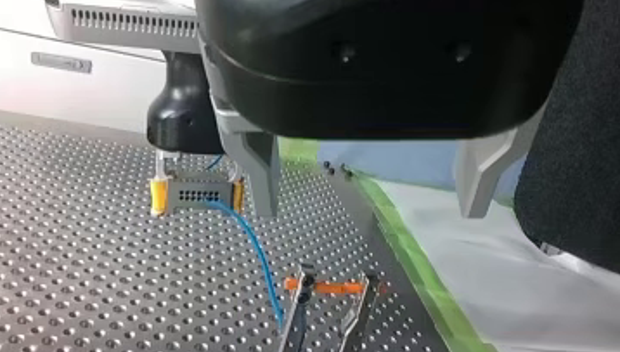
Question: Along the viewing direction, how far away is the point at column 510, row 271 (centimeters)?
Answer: about 67.0 cm

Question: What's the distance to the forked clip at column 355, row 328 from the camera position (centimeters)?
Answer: about 19.9 cm

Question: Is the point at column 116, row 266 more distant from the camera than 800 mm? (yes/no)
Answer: no

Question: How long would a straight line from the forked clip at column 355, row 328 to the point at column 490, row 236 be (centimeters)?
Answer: about 62.4 cm

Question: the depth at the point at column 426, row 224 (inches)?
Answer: about 28.9 in

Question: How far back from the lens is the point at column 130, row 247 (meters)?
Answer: about 0.495 m

